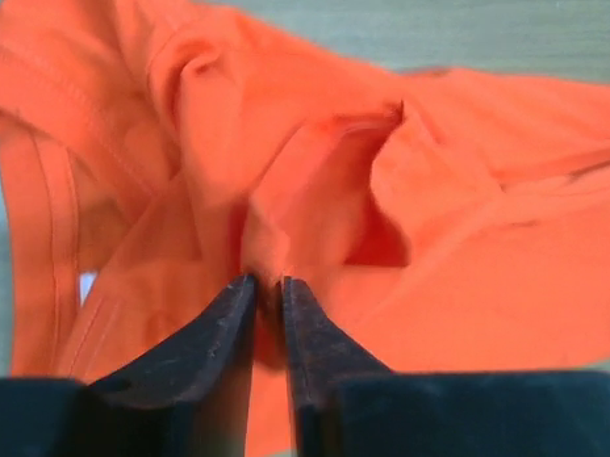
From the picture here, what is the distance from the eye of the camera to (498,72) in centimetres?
32.1

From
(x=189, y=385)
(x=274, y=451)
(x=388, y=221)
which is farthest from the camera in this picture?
(x=274, y=451)

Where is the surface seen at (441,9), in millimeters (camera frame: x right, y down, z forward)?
(79, -128, 302)

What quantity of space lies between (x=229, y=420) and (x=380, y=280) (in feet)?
0.523

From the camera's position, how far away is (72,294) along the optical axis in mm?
212

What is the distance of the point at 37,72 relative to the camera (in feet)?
0.650

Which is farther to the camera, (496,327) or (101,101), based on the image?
(496,327)

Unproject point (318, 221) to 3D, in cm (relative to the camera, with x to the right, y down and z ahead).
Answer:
(0.6, -0.3, 23.8)

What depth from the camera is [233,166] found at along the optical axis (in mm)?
204

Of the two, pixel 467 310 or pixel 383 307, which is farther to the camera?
pixel 467 310

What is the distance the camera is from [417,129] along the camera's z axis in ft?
0.795

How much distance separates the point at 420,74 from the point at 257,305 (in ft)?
0.645

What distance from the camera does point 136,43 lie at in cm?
19.7

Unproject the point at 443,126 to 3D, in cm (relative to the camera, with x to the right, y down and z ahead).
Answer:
(7.6, -5.6, 28.6)

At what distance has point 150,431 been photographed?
4.5cm

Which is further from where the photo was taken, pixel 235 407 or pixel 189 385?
pixel 235 407

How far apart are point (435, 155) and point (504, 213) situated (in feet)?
0.264

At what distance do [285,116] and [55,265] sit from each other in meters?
0.119

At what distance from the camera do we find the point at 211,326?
102mm

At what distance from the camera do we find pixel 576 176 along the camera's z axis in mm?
335

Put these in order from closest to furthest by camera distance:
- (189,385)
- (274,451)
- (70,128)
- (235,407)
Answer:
(189,385)
(235,407)
(70,128)
(274,451)

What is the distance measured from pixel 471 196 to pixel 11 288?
0.221 metres

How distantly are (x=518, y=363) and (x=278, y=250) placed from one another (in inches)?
9.15
